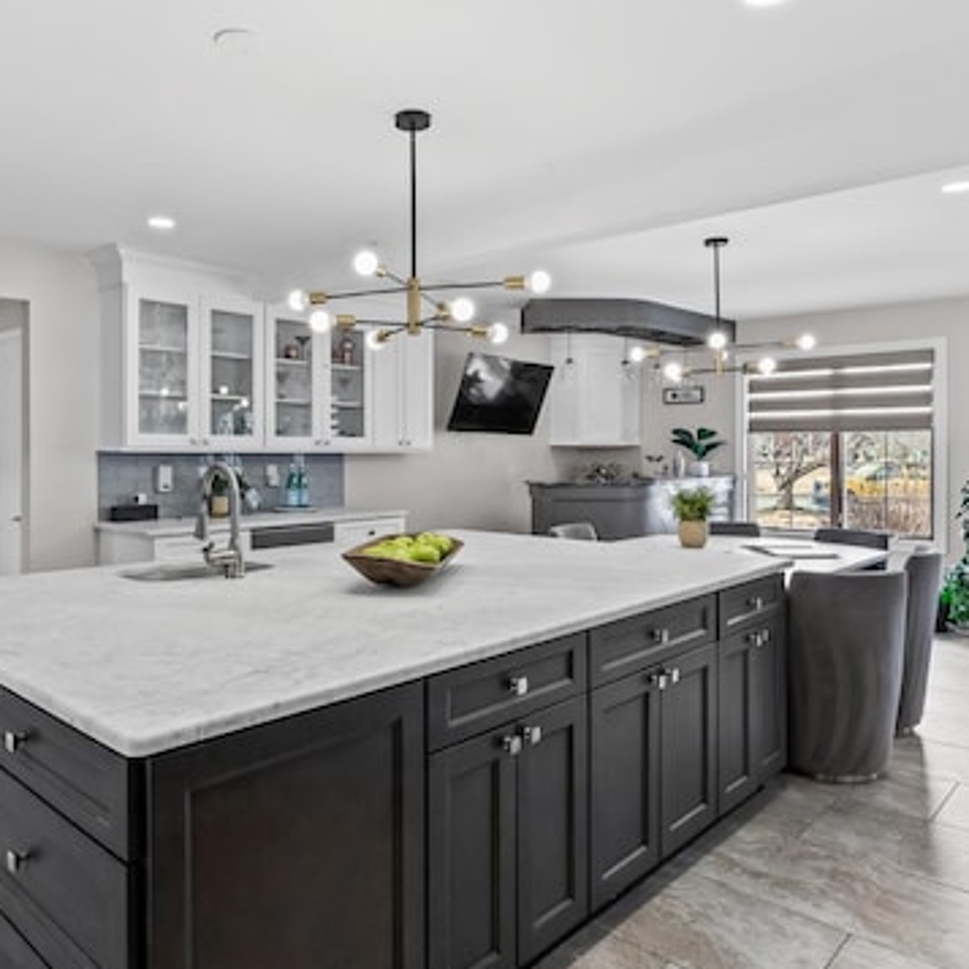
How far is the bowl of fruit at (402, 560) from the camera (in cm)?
239.8
